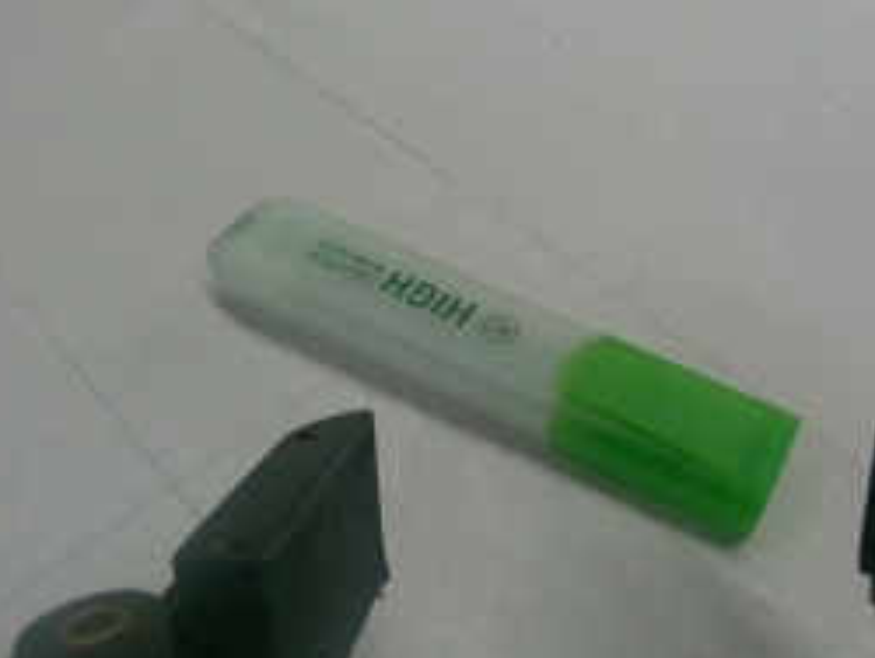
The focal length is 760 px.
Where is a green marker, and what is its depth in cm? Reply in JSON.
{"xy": [624, 411], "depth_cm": 13.2}
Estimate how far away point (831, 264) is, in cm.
17.5
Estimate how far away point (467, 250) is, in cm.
17.3
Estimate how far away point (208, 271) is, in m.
0.17
